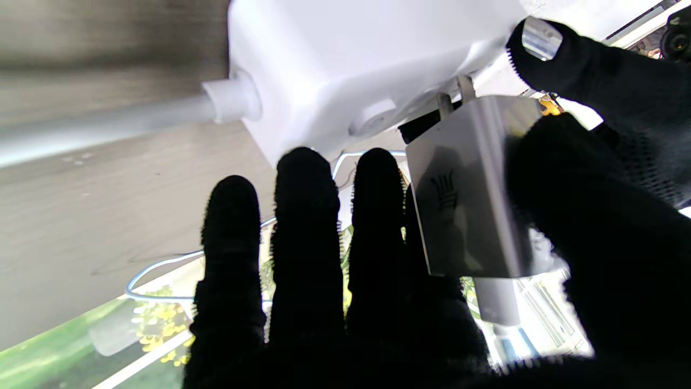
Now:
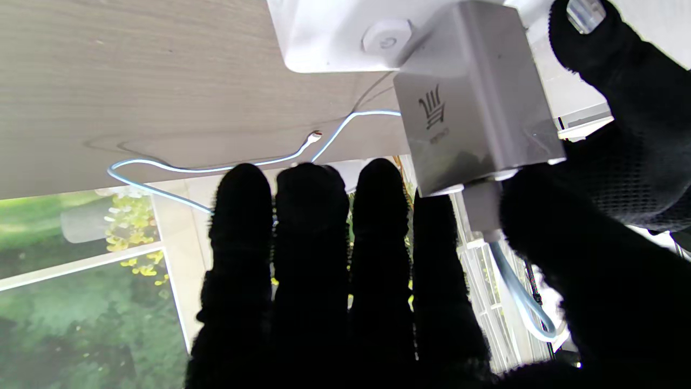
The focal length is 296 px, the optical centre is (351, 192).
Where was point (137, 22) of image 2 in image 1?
[118, 166]
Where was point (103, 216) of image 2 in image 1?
[130, 319]
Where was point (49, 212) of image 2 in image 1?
[77, 332]
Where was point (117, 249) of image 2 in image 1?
[154, 347]
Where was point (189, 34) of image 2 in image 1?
[172, 156]
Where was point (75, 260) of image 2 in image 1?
[116, 371]
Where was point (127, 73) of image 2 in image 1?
[120, 206]
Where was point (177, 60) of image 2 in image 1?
[166, 178]
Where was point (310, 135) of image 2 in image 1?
hidden
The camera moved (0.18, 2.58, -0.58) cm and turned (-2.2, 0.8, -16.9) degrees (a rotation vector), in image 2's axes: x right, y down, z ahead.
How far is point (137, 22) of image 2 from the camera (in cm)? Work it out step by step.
Same point in image 1: (118, 166)
Lens distortion: small
With the camera's turn undone = (118, 166) rotated by (2.2, -0.8, 16.9) degrees = (129, 86)
Disparity in y = 86 - 22 = 64 px
Pixels from centre = 86 - 192 = -106 px
Depth = (focal length * move down - pixels from centre * move ahead) / disparity = (296 * 2.58 - (-106) * (-0.58)) / 64 = (763.68 - 61.48) / 64 = 702.2 / 64 = 11.0 cm
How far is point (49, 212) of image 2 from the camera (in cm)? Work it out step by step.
Same point in image 1: (77, 332)
Lens distortion: small
With the camera's turn undone = (77, 332) rotated by (2.2, -0.8, 16.9) degrees = (45, 235)
Disparity in y = 235 - 212 = 23 px
Pixels from centre = 235 - 192 = 43 px
Depth = (focal length * move down - pixels from centre * move ahead) / disparity = (296 * 2.58 - 43 * (-0.58)) / 23 = (763.68 - (-24.94)) / 23 = 788.62 / 23 = 34.3 cm
